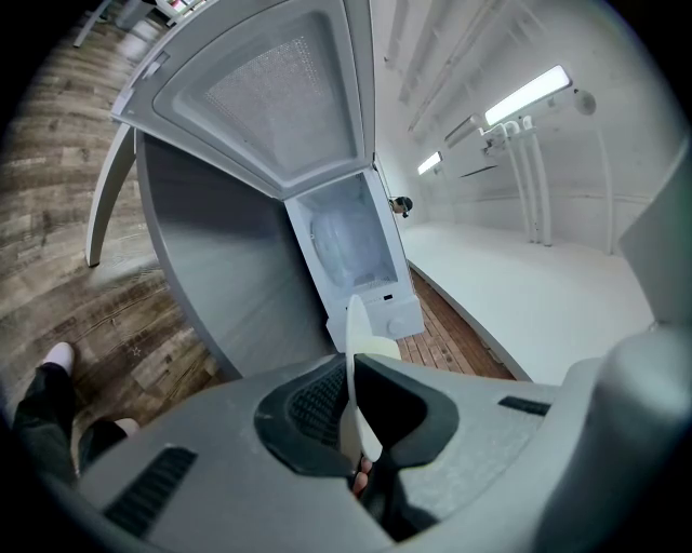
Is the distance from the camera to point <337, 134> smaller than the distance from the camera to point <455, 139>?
Yes

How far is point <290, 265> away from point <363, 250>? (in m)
0.359 m

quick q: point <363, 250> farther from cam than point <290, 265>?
Yes

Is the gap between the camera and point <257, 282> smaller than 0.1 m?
No

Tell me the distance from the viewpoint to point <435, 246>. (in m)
2.239 m

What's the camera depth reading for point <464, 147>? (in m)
1.753 m

